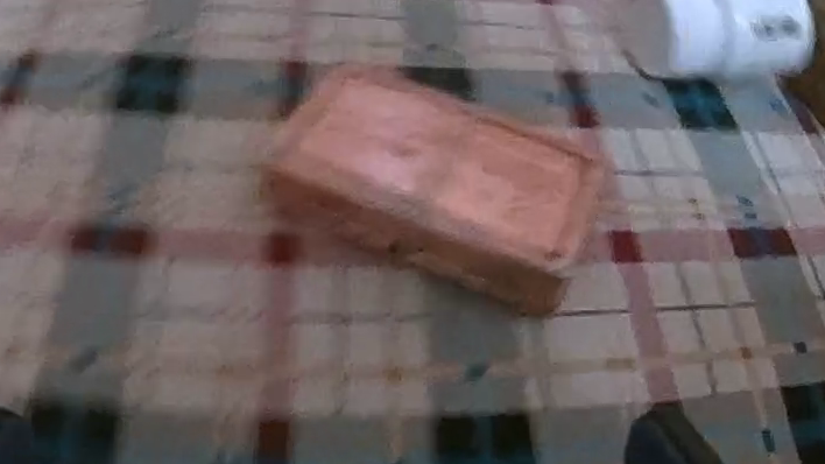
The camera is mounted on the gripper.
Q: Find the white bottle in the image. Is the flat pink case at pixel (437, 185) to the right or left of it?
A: left
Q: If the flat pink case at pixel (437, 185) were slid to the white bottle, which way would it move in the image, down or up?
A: up
